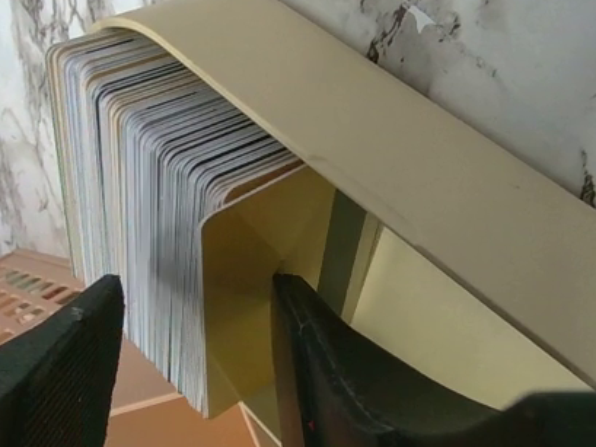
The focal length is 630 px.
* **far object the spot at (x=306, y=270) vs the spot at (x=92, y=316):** The spot at (x=306, y=270)
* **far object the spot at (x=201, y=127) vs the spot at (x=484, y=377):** The spot at (x=484, y=377)
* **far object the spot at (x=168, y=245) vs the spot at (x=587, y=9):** The spot at (x=168, y=245)
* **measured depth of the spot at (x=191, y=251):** 131 mm
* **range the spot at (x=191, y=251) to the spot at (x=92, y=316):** 27 mm
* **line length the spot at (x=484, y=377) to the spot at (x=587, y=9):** 94 mm
